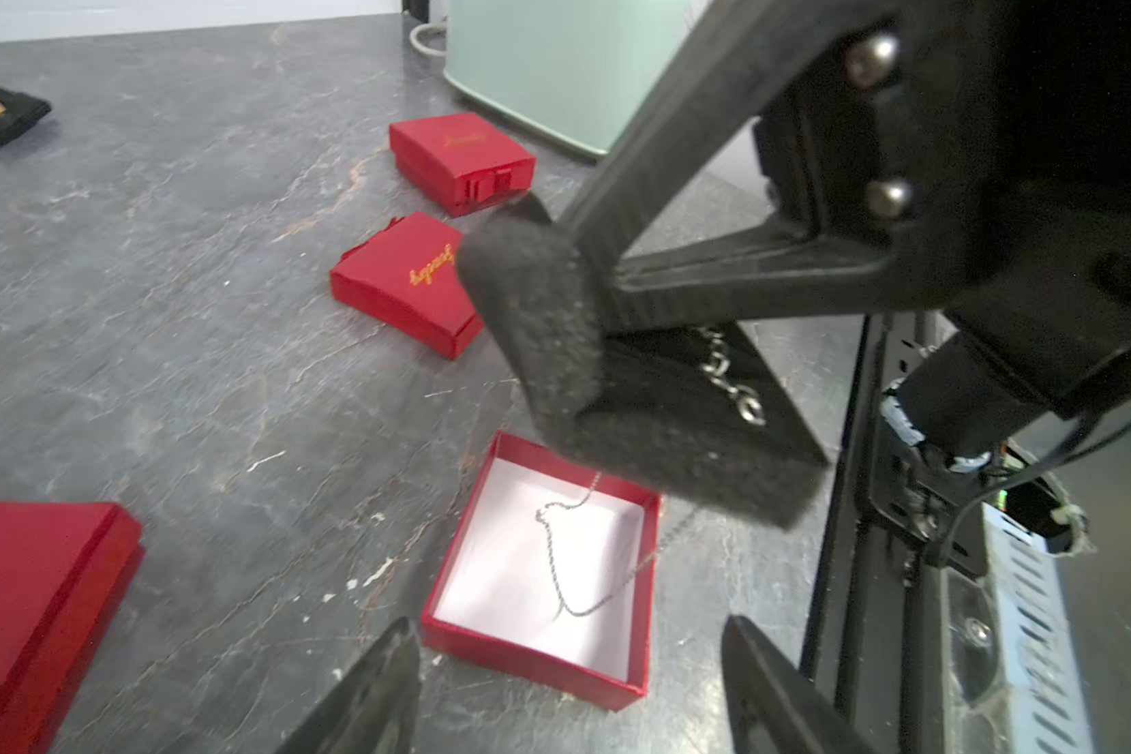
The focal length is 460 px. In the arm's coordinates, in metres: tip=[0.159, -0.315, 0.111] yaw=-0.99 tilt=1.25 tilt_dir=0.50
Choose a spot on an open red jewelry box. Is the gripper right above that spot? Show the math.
Open red jewelry box: at (534, 662)
Spot straight below the gripper: (501, 728)
Offset right in the picture: about 0.007 m
Offset up in the picture: about 0.016 m
Picture right, in the arm's axes = (cos(yaw), sin(yaw)) = (cos(-0.99), sin(-0.99)) = (0.549, -0.836)
Picture up, in the arm's axes = (-sin(yaw), cos(yaw)) = (0.836, 0.549)
Move = offset right * picture right + offset up * picture up = 0.007 * (0.549, -0.836) + 0.016 * (0.836, 0.549) = (0.017, 0.003) m
Goal = tip + move = (0.159, -0.315) + (0.017, 0.003) = (0.176, -0.312) m
Distance to move = sqrt(0.017^2 + 0.003^2) = 0.017 m
Lined up (within 0.02 m)? 0.017 < 0.02, so yes
